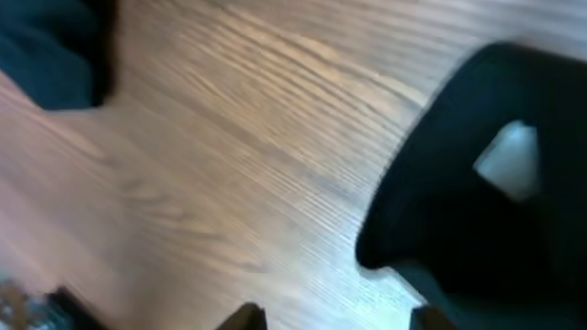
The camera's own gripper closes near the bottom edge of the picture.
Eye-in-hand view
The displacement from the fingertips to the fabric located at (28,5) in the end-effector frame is 0.235 m left, 0.066 m up and 0.254 m forward.
